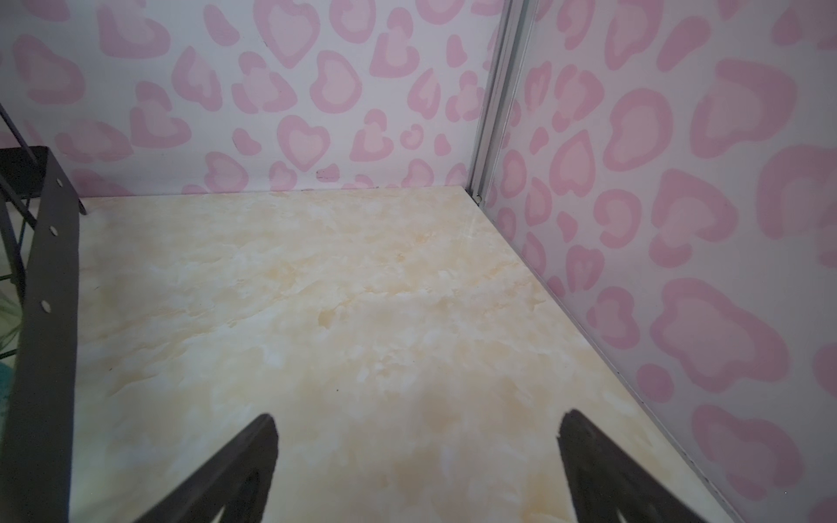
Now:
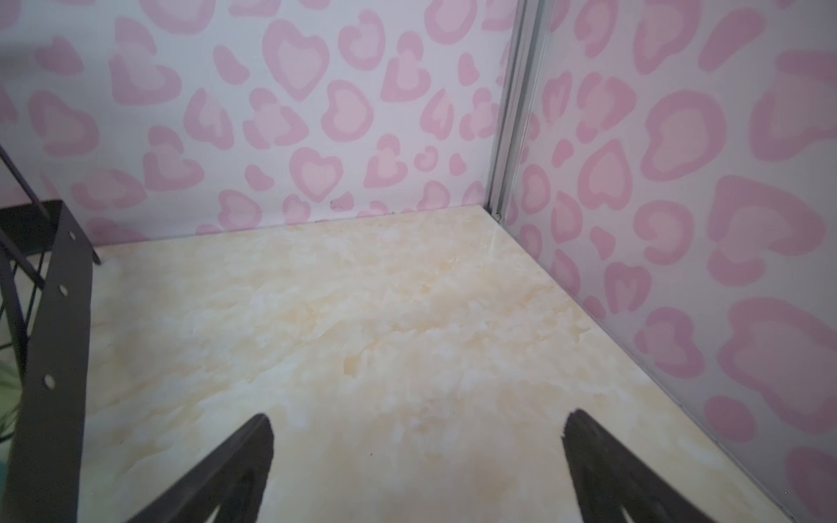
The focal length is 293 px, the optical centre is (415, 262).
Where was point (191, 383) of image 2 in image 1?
[176, 324]
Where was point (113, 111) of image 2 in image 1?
[100, 62]
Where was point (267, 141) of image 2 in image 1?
[255, 106]
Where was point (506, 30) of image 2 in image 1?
[495, 16]
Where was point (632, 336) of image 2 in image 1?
[585, 312]
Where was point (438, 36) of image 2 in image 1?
[428, 15]
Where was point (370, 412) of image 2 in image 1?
[339, 357]
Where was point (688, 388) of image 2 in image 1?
[626, 357]
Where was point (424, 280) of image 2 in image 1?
[400, 249]
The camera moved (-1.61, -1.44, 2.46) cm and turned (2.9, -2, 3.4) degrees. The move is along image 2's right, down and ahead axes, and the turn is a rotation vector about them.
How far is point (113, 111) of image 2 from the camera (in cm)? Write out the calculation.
In image 1: (100, 62)
Lens distortion: small, but non-square pixels can throw off triangulation
Depth by eye: about 33.2 cm
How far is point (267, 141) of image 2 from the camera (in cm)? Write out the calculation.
In image 1: (255, 106)
Lens distortion: small, but non-square pixels can throw off triangulation
Depth by eye: about 39.0 cm
